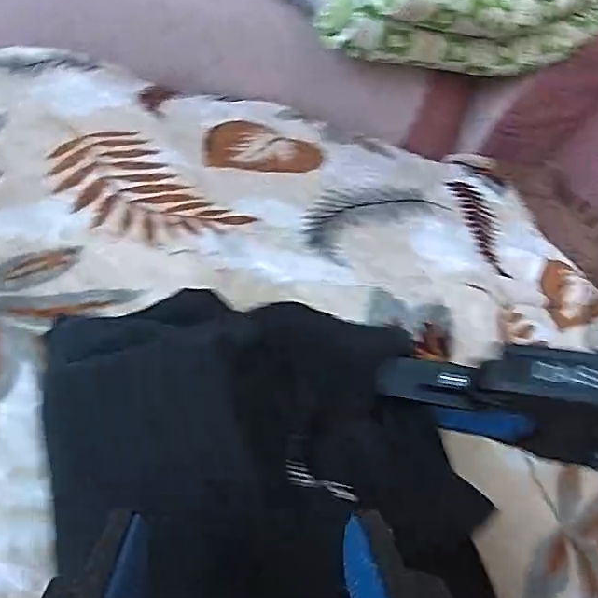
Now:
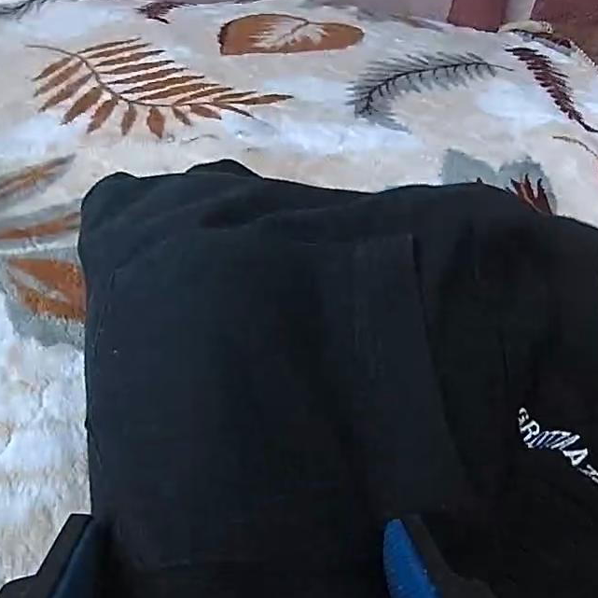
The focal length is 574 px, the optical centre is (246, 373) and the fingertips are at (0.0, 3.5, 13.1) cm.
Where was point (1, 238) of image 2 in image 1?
[26, 313]
